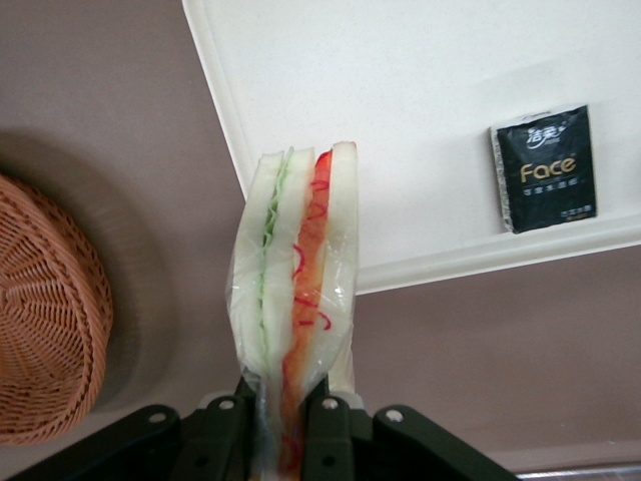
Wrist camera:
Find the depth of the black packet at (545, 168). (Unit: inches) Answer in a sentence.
Measured from the camera, the black packet at (545, 168) is 9.9 in away.
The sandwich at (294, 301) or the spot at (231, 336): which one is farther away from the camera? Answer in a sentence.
Depth comparison of the sandwich at (294, 301) and the spot at (231, 336): the farther is the spot at (231, 336).
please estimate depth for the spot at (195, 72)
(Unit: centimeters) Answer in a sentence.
In camera coordinates, the spot at (195, 72) has a depth of 29.3 cm.
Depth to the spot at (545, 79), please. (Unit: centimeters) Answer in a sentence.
In camera coordinates, the spot at (545, 79) has a depth of 25.7 cm.
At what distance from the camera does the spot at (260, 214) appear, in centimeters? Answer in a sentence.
The spot at (260, 214) has a depth from the camera of 14.7 cm.
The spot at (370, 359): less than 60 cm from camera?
Yes.
